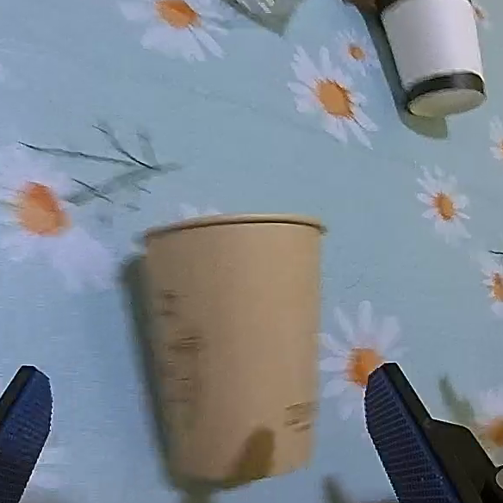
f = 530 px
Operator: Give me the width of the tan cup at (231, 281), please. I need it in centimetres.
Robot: 5.7cm.
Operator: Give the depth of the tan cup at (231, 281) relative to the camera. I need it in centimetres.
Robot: 16.9cm.
